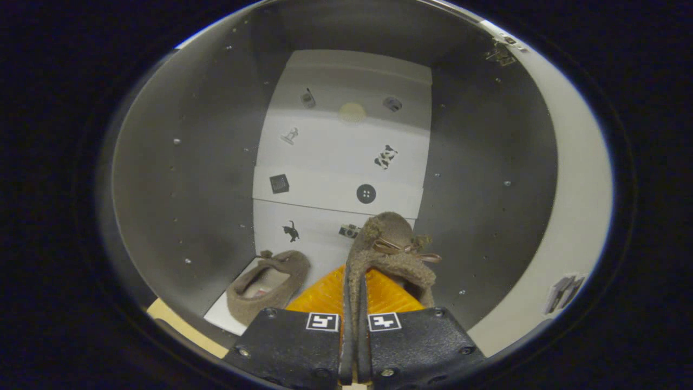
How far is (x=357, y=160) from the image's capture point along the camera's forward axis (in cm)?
30.5

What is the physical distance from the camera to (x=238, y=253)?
26.6cm

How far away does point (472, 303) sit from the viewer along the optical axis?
4.78 inches

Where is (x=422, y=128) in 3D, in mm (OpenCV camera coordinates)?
(140, -154, 302)

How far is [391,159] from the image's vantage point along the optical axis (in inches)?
12.12

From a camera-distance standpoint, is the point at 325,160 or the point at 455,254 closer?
the point at 455,254

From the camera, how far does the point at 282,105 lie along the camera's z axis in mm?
278

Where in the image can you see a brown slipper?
[391, 246]

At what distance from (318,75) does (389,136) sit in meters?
0.21

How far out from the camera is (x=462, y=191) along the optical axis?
0.21 m

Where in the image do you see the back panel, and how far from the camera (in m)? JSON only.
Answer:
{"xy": [346, 157], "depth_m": 0.303}

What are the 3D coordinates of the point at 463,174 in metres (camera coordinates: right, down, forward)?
(0.157, -0.035, 0.206)

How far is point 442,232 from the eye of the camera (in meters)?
0.24

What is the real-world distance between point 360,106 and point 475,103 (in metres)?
0.21

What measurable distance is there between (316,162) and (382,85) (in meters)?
0.23

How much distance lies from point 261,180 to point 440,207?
323 millimetres

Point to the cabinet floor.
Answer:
[225, 317]

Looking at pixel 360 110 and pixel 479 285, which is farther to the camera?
pixel 360 110

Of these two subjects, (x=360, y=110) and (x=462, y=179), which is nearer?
(x=462, y=179)

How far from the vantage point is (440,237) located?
0.787ft

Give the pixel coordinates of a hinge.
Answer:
[501,53]
